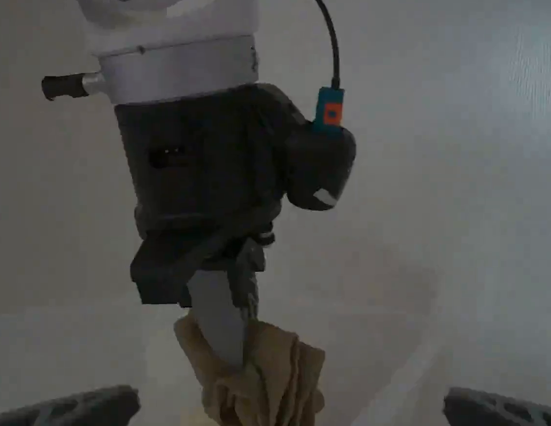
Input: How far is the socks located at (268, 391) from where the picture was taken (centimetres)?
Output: 27 centimetres from the camera.
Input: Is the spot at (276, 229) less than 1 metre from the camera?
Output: yes
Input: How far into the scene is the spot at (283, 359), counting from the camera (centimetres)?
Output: Looks like 27 centimetres.
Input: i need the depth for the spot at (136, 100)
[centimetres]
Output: Around 21 centimetres.
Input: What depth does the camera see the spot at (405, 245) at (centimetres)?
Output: It's 62 centimetres away.
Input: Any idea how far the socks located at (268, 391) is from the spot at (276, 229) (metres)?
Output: 0.44 metres or so.
